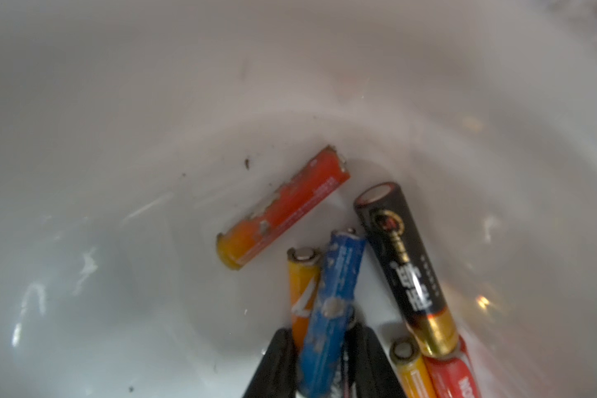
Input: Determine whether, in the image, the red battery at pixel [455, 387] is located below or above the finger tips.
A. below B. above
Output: A. below
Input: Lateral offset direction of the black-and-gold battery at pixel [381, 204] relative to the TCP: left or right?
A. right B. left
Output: A. right
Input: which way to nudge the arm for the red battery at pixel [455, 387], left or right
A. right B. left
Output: A. right
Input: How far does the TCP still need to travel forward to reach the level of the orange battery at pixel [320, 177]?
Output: 1.0 centimeters
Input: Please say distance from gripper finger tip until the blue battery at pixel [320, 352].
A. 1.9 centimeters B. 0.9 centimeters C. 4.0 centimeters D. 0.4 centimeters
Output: A. 1.9 centimeters
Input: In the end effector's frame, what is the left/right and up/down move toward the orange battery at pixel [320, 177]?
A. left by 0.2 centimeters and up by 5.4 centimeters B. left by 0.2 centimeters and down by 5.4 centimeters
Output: A. left by 0.2 centimeters and up by 5.4 centimeters
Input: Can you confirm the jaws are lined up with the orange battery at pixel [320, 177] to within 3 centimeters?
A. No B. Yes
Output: A. No
